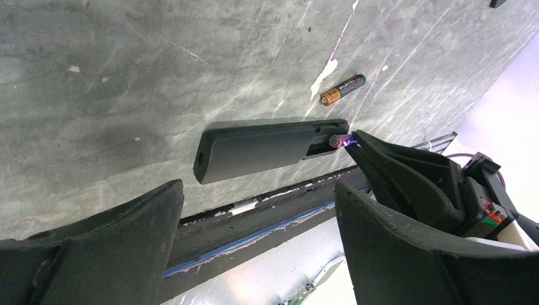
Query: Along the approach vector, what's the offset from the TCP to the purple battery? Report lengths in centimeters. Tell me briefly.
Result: Roughly 8.1cm ahead of the tips.
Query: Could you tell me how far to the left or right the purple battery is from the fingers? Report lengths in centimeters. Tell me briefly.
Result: Approximately 6.9cm to the right.
